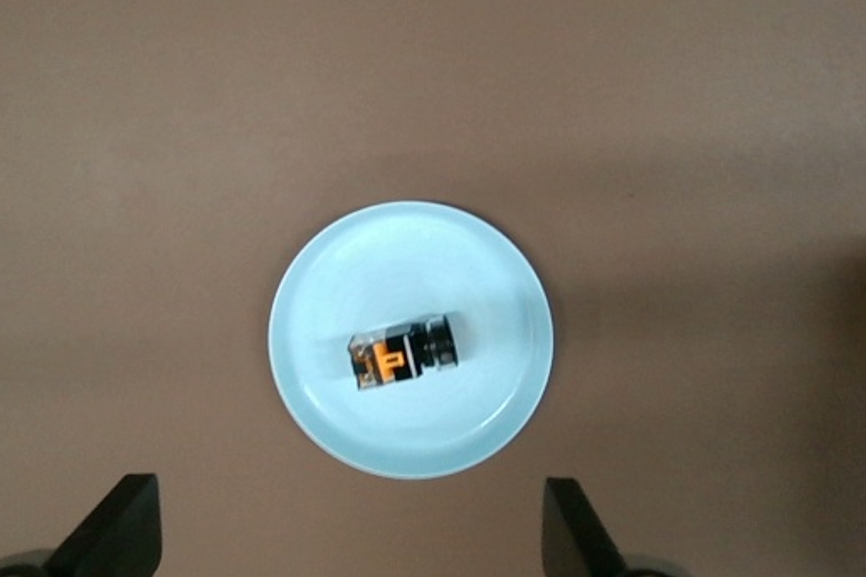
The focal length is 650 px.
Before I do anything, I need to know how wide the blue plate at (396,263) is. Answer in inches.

About 7.3 in.

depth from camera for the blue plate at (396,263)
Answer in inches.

About 16.9 in.

